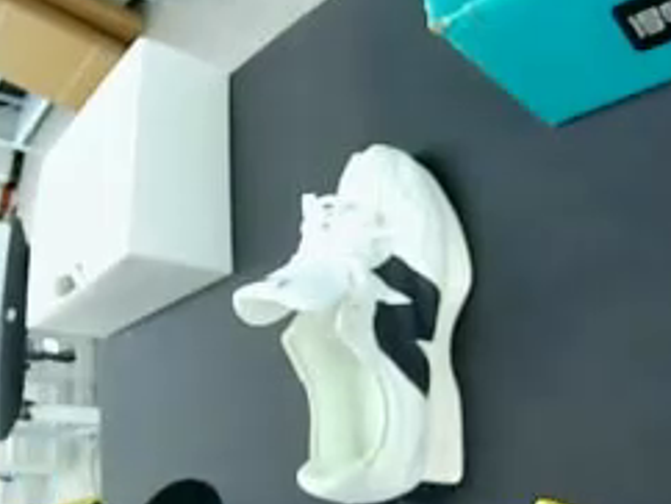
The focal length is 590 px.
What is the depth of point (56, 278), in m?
0.83
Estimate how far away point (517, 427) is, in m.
0.41
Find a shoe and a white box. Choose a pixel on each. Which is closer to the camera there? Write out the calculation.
Shoe: pixel (378, 281), depth ≈ 42.1 cm
White box: pixel (131, 231), depth ≈ 60.0 cm
Depths: 42.1 < 60.0
Closer: shoe
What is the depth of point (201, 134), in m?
0.71
